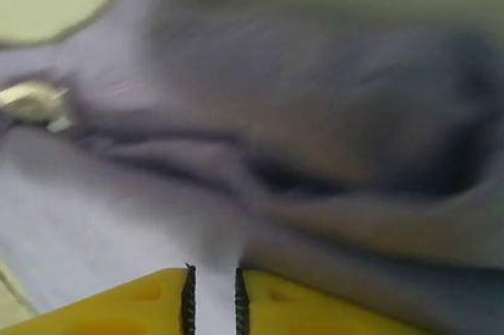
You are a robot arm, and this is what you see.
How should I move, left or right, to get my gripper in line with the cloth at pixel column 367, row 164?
right
